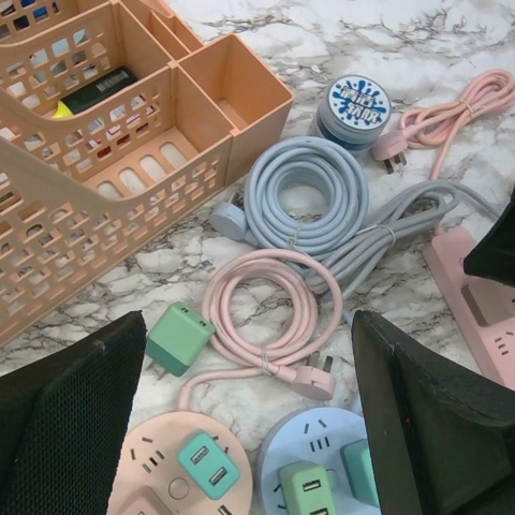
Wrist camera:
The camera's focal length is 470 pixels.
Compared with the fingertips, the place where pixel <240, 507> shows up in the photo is lower.
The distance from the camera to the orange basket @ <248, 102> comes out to 447mm.
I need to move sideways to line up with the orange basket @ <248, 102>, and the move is 12mm to the left.
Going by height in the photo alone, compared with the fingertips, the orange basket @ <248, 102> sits higher.
